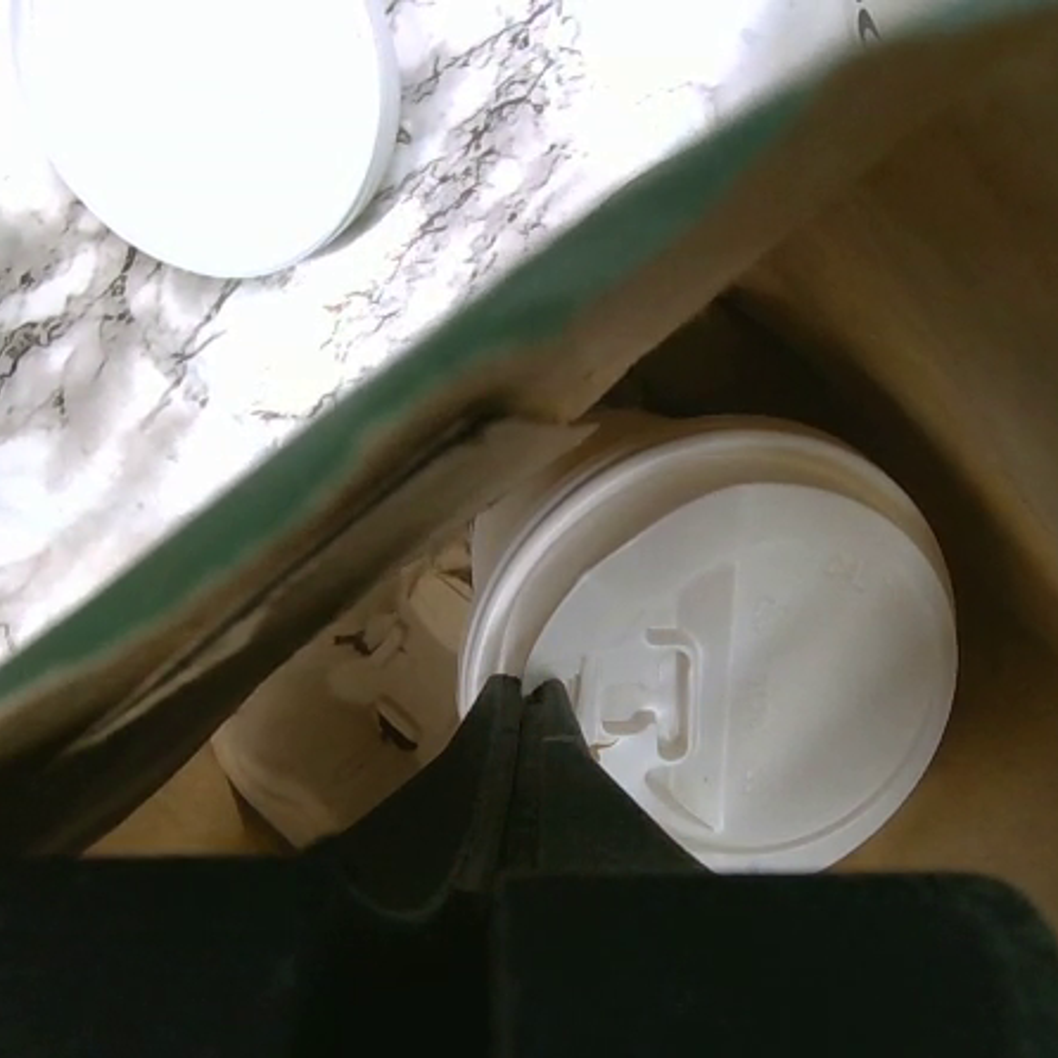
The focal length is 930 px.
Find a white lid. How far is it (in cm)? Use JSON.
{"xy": [221, 136], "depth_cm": 24.1}
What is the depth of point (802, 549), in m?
0.146
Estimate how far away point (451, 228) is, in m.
0.269
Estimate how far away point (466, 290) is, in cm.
27.5
